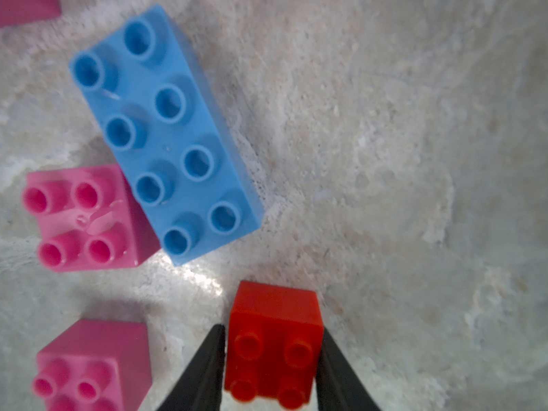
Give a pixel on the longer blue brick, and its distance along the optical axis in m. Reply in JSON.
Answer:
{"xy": [167, 131], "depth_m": 0.066}

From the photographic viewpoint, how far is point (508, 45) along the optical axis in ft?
0.247

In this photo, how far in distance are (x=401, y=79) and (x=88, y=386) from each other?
15.1 cm

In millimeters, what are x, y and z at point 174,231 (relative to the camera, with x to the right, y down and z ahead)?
(-31, 8, 72)

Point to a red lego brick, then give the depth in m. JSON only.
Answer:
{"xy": [273, 320], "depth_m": 0.079}

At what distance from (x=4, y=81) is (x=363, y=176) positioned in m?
0.137

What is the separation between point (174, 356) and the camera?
0.340 ft

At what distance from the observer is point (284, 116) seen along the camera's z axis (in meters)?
0.083

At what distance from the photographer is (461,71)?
0.077 meters

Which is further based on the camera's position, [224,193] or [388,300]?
[388,300]

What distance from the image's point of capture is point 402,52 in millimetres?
77

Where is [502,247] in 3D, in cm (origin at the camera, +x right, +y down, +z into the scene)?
(8.7, 1.5, 8.8)

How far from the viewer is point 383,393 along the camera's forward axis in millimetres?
102

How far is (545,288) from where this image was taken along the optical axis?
9.0 cm

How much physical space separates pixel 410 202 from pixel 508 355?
0.248ft

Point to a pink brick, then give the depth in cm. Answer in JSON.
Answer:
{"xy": [83, 217], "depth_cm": 7.2}

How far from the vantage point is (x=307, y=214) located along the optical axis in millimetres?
89

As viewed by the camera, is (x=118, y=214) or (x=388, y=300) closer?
(x=118, y=214)

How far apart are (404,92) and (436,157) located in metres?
0.024
